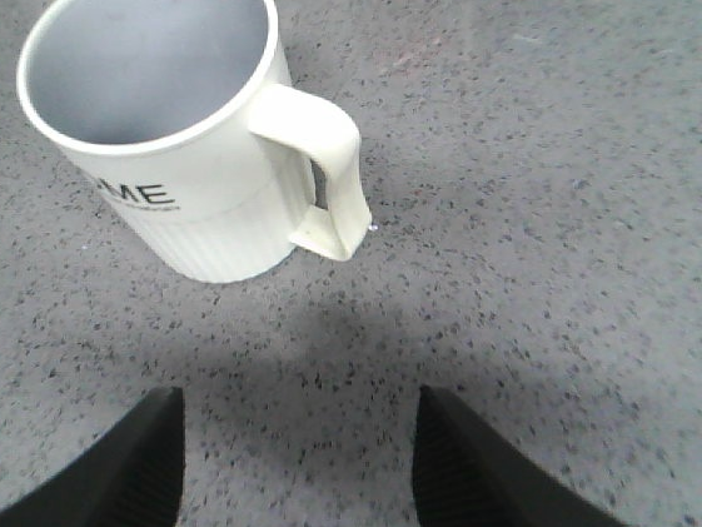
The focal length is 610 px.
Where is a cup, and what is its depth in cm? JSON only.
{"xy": [164, 95], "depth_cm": 23.4}
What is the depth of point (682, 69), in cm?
26.2
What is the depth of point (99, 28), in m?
0.20
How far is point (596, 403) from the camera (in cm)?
21.3
